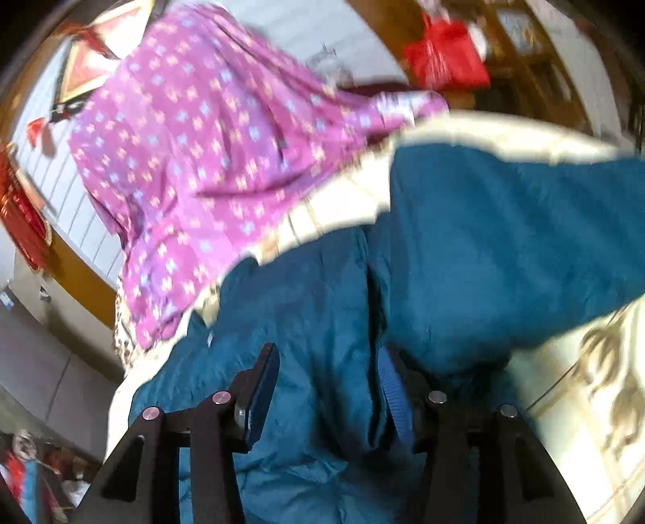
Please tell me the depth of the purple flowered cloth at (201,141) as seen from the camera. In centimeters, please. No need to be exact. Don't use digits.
Sixty-seven centimetres.
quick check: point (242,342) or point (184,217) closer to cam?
Point (242,342).
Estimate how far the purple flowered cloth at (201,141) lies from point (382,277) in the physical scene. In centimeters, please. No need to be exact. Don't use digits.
Eighty-two centimetres.
